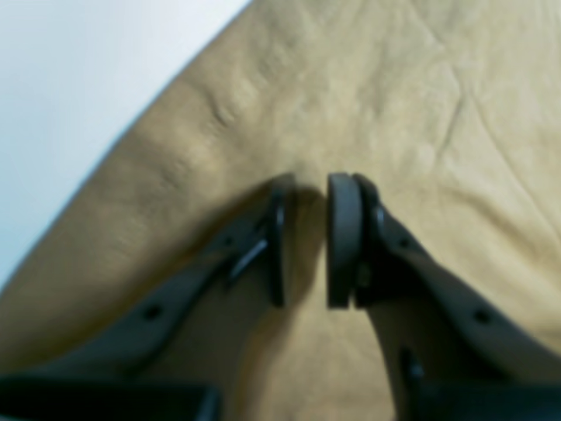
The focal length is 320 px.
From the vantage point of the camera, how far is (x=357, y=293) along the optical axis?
0.097m

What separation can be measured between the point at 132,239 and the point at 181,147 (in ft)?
0.107

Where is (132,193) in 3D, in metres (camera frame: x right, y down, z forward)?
(-0.045, -0.005, 0.104)

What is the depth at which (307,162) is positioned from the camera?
0.402 ft

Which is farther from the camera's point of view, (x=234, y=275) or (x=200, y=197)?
(x=200, y=197)

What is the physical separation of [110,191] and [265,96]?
58 millimetres

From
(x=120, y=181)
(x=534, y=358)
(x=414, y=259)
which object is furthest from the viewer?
(x=120, y=181)

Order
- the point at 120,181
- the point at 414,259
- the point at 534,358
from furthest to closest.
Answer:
the point at 120,181, the point at 414,259, the point at 534,358

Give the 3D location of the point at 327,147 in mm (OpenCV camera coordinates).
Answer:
(19, -25, 124)

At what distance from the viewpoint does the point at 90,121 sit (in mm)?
96

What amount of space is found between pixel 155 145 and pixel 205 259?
1.74 inches

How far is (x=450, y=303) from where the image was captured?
61mm

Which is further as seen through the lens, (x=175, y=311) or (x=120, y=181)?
(x=120, y=181)

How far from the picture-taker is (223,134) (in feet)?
0.361

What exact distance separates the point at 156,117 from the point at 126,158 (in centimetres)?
1.5

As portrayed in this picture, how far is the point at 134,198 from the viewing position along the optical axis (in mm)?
105

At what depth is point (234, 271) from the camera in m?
0.080

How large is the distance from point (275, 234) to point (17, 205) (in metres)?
0.071

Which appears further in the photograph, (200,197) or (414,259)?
(200,197)

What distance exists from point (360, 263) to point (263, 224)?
3.1 centimetres

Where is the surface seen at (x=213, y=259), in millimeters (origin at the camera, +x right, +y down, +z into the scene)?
(-16, 12, 80)

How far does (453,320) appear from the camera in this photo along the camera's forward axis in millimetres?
57

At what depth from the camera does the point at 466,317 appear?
0.189 ft
